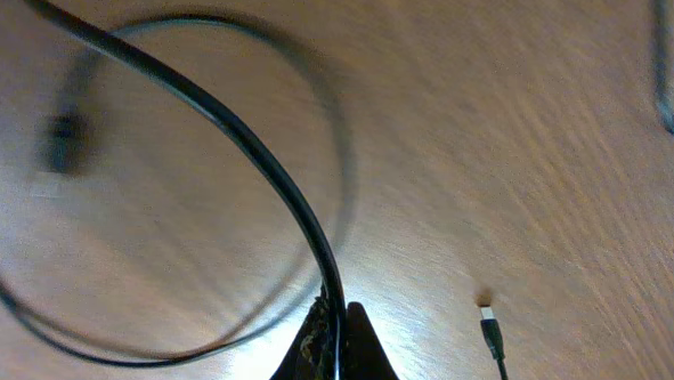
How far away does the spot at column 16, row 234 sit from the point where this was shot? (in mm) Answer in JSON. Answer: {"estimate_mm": 181}
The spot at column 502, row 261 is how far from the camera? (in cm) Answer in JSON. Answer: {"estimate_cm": 20.9}
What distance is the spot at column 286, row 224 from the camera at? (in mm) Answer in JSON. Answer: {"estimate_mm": 190}
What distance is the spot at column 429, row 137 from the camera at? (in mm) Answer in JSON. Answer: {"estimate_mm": 179}
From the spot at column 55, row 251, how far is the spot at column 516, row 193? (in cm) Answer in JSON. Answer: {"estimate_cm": 23.8}
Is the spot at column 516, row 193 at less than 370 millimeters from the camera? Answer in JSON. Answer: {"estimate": true}
